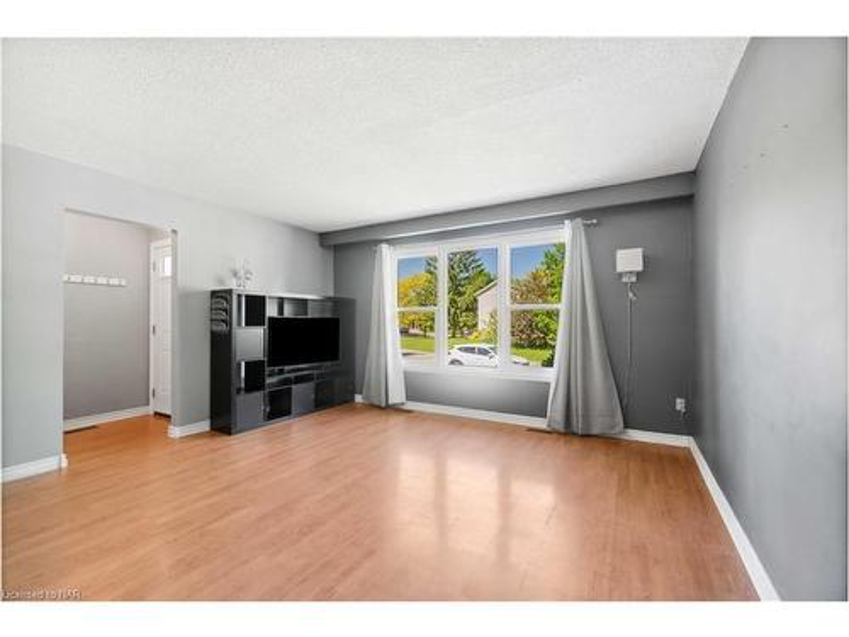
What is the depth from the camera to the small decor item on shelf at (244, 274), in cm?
438.3
